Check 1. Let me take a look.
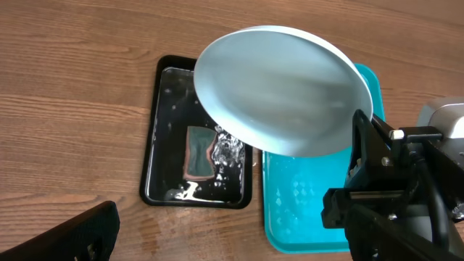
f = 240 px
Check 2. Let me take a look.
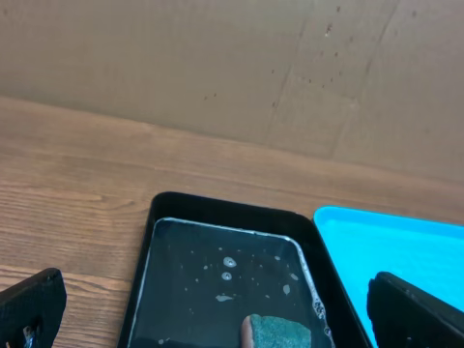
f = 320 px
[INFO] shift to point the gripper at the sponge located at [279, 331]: right by 0.049m, down by 0.144m
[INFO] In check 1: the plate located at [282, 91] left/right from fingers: right by 0.053m
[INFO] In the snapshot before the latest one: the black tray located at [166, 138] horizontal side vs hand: left
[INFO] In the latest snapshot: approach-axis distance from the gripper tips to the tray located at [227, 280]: 0.156m
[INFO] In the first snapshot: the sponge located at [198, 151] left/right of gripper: left
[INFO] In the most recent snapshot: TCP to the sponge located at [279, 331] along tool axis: 0.094m
